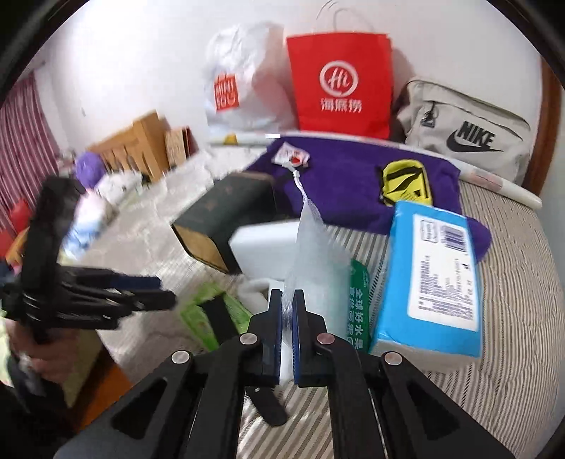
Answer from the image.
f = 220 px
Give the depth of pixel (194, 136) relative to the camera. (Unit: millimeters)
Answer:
Looks like 802 mm.
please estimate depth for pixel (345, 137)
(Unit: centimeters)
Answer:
40.0 cm, roughly.
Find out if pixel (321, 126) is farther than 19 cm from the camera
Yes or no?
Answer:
Yes
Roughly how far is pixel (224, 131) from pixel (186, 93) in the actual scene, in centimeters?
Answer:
About 38.5 cm apart.
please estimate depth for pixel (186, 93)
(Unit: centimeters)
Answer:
65.2 cm.
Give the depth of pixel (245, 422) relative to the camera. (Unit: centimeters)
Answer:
About 13.3 cm.
